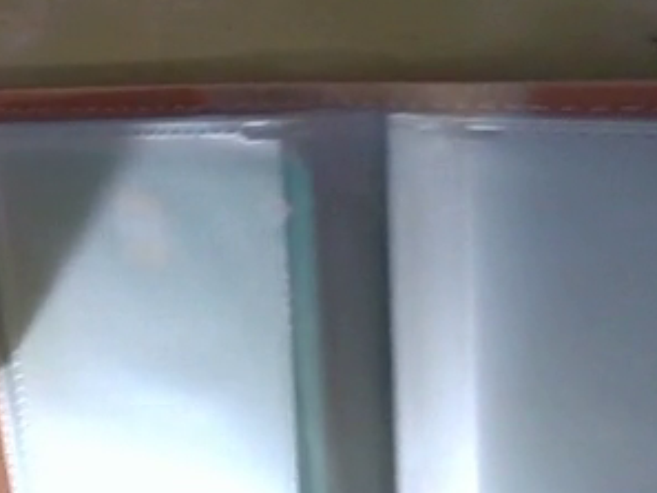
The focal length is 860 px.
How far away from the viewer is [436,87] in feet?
0.344

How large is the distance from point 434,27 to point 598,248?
0.032 m

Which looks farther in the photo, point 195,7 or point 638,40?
point 195,7

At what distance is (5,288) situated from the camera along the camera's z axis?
14.3cm

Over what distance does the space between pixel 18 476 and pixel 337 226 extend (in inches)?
3.40

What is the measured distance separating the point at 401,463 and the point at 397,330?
0.065ft

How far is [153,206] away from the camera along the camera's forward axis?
12.5 centimetres

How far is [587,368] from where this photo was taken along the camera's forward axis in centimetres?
10.4

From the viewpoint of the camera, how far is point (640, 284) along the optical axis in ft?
0.325

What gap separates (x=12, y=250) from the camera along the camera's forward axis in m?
0.140

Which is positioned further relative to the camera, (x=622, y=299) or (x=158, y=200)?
(x=158, y=200)

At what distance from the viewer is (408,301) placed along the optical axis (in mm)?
111

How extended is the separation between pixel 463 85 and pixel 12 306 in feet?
0.282

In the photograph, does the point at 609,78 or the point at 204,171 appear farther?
the point at 204,171

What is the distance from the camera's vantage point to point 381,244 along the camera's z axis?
0.360 feet

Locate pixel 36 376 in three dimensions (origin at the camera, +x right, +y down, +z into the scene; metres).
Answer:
(-0.051, 0.023, 0.145)

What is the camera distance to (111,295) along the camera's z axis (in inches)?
5.23

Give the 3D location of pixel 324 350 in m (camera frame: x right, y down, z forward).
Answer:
(-0.001, 0.014, 0.117)

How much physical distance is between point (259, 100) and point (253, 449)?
5.2cm

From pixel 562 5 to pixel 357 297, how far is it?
42 mm

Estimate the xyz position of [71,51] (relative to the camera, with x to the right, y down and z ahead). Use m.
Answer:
(-0.039, -0.030, 0.128)
